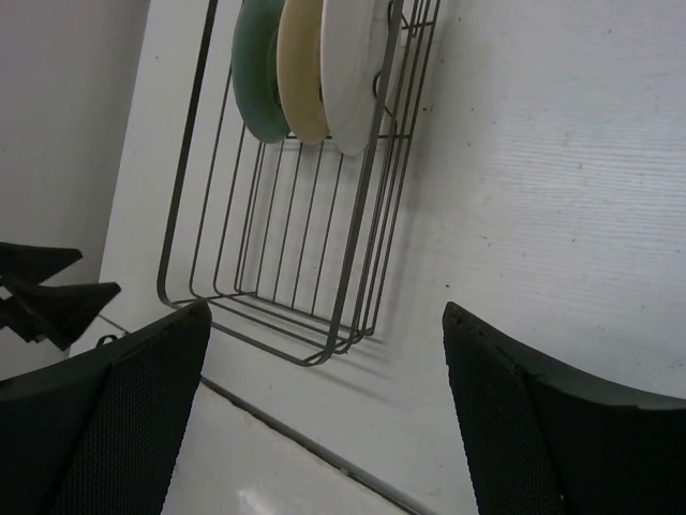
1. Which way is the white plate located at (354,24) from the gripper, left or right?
right
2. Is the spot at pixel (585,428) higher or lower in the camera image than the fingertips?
lower
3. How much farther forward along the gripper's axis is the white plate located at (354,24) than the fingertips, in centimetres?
22.4
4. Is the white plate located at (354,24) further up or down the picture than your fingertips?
up
